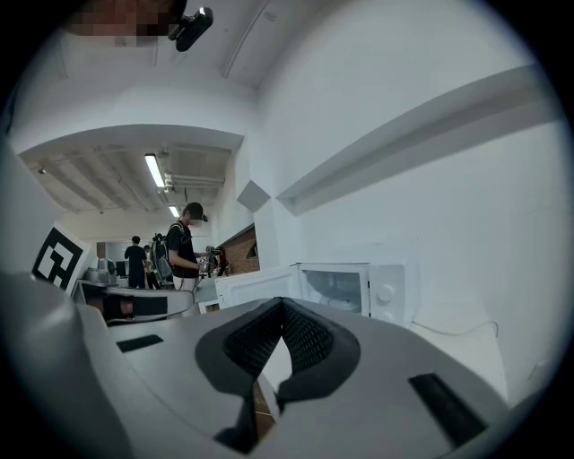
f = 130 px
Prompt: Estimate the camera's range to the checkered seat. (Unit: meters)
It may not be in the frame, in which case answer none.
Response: none

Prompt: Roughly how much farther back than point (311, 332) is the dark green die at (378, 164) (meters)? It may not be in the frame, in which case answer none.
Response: none

Prompt: I want to know how far point (236, 190) is from the camera. (Unit: meters)
Response: roughly 1.240 m

Prompt: Give the pixel coordinates of the microwave. It may not be in the frame, in which case answer none.
Response: (364, 288)

Prompt: What is the distance between the camera and point (229, 264) (meters)?
Response: roughly 3.317 m

